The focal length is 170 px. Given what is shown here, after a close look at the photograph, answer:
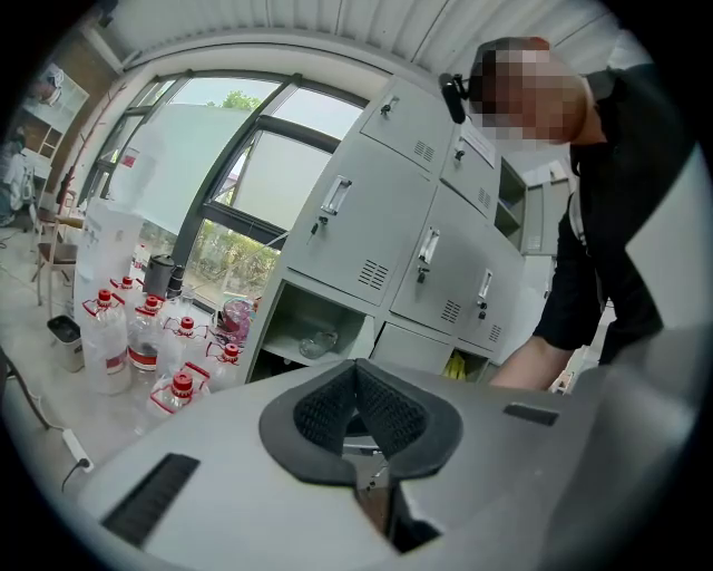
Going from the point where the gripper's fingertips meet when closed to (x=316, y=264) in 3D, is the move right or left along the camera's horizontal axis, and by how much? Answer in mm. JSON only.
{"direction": "left", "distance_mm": 103}

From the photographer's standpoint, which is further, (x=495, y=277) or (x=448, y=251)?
(x=495, y=277)

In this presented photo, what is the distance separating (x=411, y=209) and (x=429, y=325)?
0.352 meters

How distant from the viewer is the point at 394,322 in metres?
0.461

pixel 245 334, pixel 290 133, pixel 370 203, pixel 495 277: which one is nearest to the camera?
pixel 370 203

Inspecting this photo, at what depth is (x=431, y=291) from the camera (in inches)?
18.81

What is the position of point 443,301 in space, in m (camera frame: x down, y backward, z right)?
(0.063, -0.490, 0.278)

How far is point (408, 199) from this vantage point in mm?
448

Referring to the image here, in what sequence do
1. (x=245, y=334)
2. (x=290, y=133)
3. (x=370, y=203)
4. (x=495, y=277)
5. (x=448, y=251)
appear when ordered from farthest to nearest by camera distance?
(x=290, y=133) → (x=245, y=334) → (x=495, y=277) → (x=448, y=251) → (x=370, y=203)

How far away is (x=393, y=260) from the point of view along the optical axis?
449 millimetres

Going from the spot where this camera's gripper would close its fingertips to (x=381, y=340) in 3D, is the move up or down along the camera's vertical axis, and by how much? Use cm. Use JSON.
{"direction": "down", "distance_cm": 11.0}

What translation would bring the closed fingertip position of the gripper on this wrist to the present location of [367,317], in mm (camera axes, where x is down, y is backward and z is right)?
(43, -339, 24)

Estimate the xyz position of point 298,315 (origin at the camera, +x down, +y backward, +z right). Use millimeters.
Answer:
(162, -783, -279)

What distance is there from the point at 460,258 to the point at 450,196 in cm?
20.7

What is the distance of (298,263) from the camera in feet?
1.306

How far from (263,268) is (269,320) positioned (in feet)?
2.741

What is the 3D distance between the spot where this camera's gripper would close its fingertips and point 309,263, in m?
0.333

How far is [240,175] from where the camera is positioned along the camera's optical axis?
1050 mm

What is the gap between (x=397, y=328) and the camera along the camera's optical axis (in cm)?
45.5

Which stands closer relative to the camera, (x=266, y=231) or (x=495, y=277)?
(x=495, y=277)

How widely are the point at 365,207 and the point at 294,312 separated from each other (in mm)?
592

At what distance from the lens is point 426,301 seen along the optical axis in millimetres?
475

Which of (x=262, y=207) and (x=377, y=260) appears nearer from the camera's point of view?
(x=377, y=260)

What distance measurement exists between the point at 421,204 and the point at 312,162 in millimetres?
1108

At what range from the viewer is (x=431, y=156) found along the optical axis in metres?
0.461

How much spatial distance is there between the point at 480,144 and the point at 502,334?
83.4cm

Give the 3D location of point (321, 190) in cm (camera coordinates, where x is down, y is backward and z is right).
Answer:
(-23.8, -40.0, -8.8)
